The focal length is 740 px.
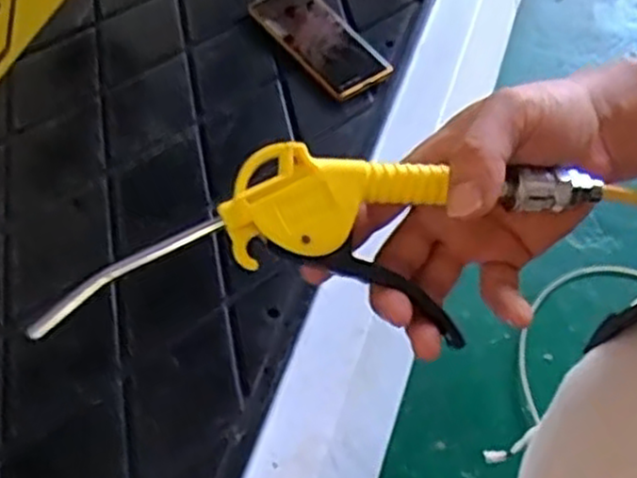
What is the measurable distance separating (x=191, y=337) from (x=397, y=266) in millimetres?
282

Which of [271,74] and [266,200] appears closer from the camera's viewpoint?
[266,200]

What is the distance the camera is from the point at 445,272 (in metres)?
0.385

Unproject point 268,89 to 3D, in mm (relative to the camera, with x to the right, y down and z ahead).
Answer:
(-53, -156, 784)

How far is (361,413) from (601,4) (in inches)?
79.13

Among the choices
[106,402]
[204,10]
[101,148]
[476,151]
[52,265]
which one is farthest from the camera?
[204,10]

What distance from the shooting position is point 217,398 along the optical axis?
1.907ft

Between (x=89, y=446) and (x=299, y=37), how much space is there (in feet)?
1.544

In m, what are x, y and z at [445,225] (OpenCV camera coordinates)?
(0.066, -0.007, 0.389)

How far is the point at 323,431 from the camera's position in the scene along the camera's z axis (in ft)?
1.979

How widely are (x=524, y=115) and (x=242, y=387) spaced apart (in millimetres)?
339

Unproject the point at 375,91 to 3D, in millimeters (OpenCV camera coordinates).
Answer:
(59, -152, 782)

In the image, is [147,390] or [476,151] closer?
[476,151]

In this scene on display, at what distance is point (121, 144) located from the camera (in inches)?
28.68

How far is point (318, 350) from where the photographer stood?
2.053 feet

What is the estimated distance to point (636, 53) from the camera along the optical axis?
2.224 metres

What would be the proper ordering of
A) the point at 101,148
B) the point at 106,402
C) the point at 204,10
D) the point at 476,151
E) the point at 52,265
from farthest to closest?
1. the point at 204,10
2. the point at 101,148
3. the point at 52,265
4. the point at 106,402
5. the point at 476,151

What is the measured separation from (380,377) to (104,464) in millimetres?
264

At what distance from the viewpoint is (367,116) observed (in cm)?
76.7

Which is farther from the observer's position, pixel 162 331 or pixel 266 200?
pixel 162 331

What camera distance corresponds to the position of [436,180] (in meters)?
0.356

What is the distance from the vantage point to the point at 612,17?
226.8cm

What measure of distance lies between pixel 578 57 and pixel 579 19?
0.138 metres
